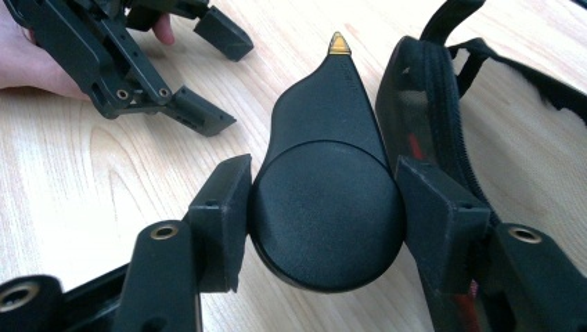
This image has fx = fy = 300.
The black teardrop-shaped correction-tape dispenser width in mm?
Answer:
38 millimetres.
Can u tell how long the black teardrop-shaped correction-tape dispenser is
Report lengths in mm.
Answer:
60 millimetres.
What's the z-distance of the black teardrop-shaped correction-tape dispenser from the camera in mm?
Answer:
77 millimetres.
